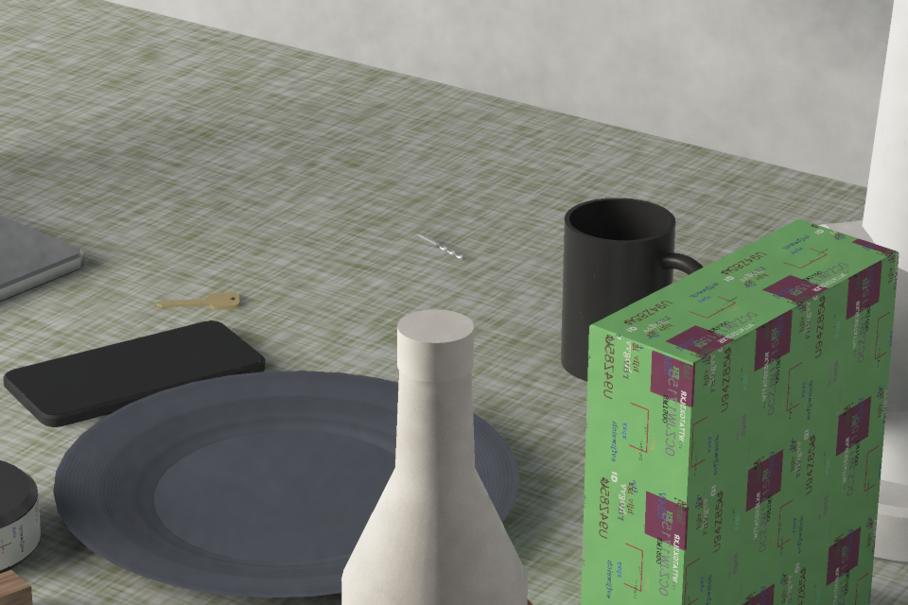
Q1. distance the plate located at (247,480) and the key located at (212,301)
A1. 0.24 metres

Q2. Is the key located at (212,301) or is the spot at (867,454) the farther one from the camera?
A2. the key located at (212,301)

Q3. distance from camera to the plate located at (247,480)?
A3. 1.57 metres

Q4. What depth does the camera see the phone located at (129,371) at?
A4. 1.68 metres

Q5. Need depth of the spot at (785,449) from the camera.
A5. 1.31 metres

